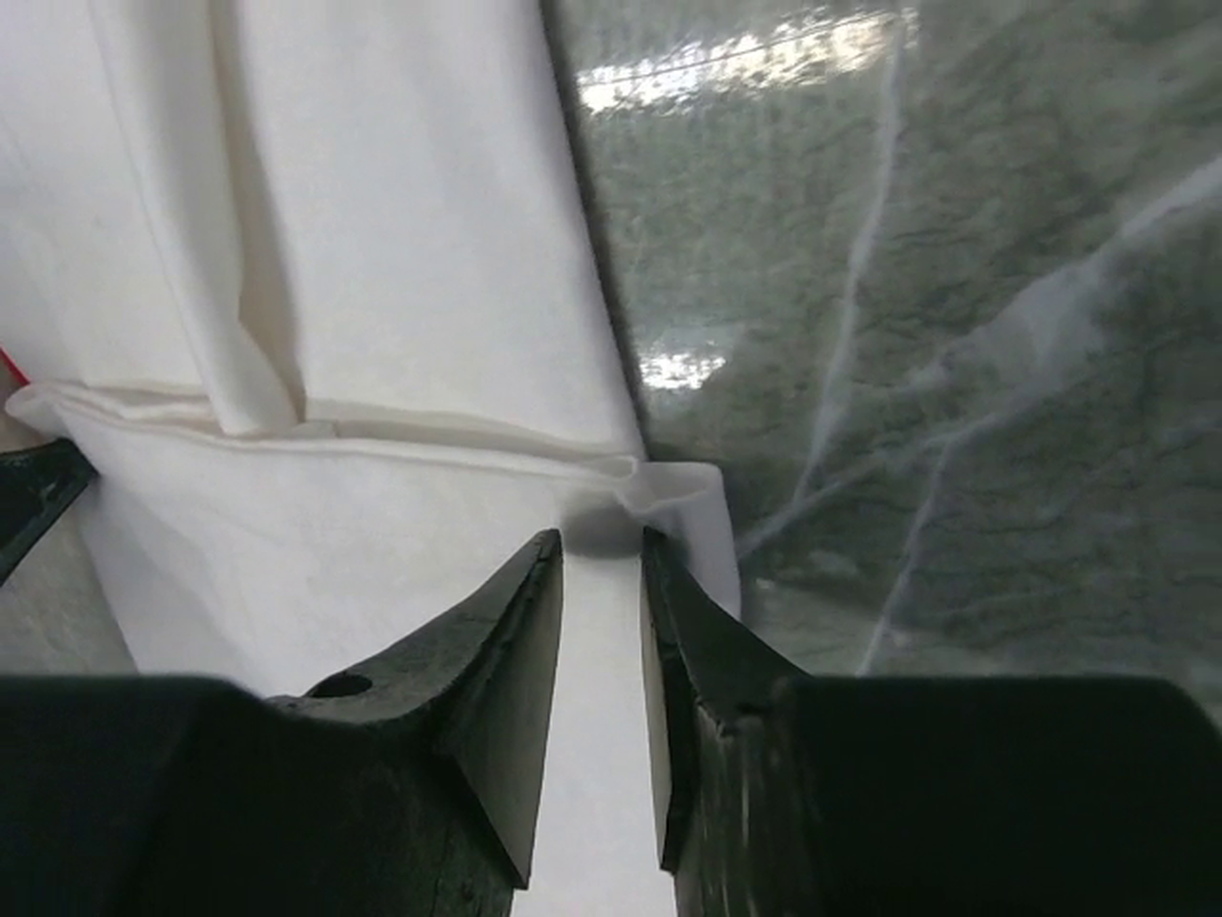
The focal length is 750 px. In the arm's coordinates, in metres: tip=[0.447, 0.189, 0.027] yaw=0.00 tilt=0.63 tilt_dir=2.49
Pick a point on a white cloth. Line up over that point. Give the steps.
White cloth: pixel (302, 304)
Spot straight below the gripper: (607, 540)
Error right in the picture ≈ -0.078 m
Error up in the picture ≈ 0.037 m
Picture right, in the arm's axes = (cos(yaw), sin(yaw)) = (cos(0.00), sin(0.00)) = (1.000, 0.000)
Picture up, in the arm's axes = (-sin(yaw), cos(yaw)) = (0.000, 1.000)
Move = error right · picture right + error up · picture up = -0.078 · (1.000, 0.000) + 0.037 · (0.000, 1.000) = (-0.078, 0.037) m
Goal = tip + move = (0.447, 0.189) + (-0.078, 0.037) = (0.369, 0.226) m
Length of the move = √((-0.078)² + 0.037²) = 0.086 m
Lined up before moving (within 0.02 m)? 0.086 ≥ 0.02, so no
